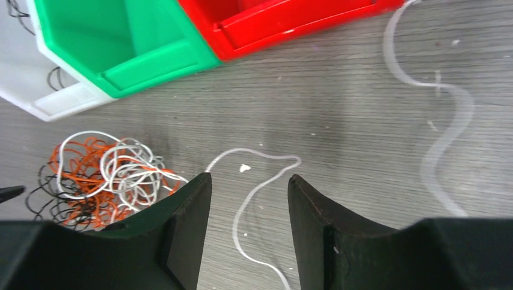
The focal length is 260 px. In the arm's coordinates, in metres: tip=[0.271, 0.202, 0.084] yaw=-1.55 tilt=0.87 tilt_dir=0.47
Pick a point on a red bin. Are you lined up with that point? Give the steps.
Red bin: pixel (242, 25)
Where the gripper would land if it went straight down: (289, 161)
Error right in the image ≈ -0.015 m
Error up in the image ≈ 0.093 m
Image right, in the arm's axes = (cos(yaw), sin(yaw)) = (cos(-1.55), sin(-1.55)) = (0.021, -1.000)
Image up, in the arm's axes = (-sin(yaw), cos(yaw)) = (1.000, 0.021)
Move = error right × image right + error up × image up = -0.015 × (0.021, -1.000) + 0.093 × (1.000, 0.021) = (0.093, 0.017) m
New position = tip + move = (0.271, 0.202) + (0.093, 0.017) = (0.364, 0.219) m
Distance to move = √(0.093² + 0.017²) = 0.095 m
Lined up (within 0.02 m)? 0.095 ≥ 0.02, so no
